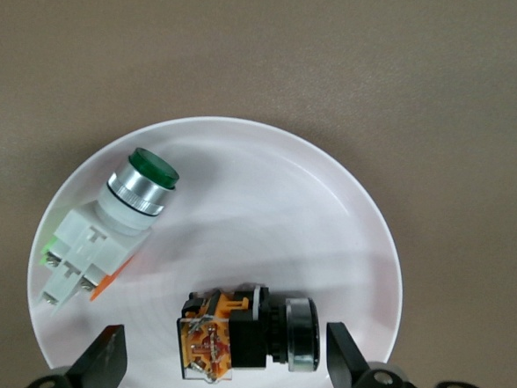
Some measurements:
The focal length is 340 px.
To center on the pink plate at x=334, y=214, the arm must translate right.
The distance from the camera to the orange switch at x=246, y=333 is 0.160 meters.
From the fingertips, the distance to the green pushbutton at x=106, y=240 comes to 0.069 meters.
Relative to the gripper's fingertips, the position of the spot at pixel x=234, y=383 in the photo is lower.
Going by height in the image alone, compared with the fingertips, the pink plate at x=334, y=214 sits higher.
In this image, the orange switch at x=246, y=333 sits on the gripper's right.
